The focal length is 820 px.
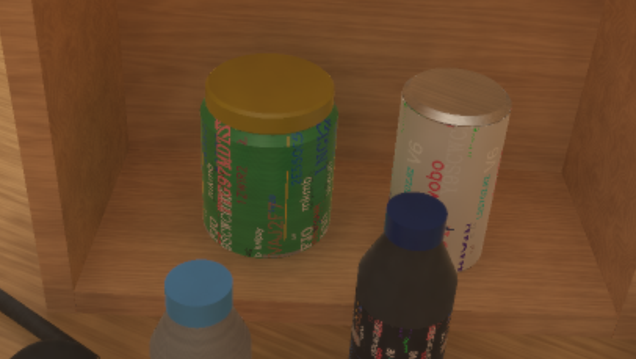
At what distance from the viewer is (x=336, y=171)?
626 millimetres

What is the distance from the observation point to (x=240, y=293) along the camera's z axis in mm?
515

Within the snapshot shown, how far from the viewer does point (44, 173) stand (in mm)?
457

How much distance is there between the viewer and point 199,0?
1.844 feet
